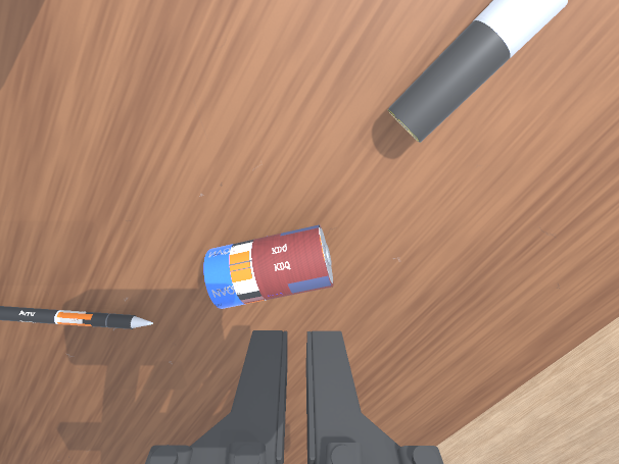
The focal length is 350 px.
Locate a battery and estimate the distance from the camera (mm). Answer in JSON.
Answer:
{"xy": [268, 267], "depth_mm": 169}

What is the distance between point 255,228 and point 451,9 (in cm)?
13.6

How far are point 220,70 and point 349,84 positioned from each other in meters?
0.058

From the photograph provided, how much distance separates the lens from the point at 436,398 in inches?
10.33

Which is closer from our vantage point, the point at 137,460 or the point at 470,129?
the point at 470,129

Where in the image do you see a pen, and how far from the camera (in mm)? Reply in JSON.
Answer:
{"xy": [60, 317], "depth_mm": 214}

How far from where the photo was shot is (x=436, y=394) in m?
0.260

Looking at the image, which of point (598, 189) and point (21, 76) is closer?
point (21, 76)

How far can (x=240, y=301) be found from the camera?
17.8cm

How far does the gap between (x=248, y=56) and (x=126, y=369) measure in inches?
8.86

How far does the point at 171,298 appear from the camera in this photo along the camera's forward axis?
0.216 m

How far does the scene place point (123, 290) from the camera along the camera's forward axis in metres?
0.213

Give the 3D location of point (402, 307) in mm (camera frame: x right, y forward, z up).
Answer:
(58, 220, -47)

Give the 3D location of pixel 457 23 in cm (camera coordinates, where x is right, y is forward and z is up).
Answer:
(6.2, 14.7, 8.7)

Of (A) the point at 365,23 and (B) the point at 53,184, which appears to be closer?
(A) the point at 365,23

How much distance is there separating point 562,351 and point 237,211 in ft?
0.769

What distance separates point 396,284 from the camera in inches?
8.33

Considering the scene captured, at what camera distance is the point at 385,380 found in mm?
253

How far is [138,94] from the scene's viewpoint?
159 mm
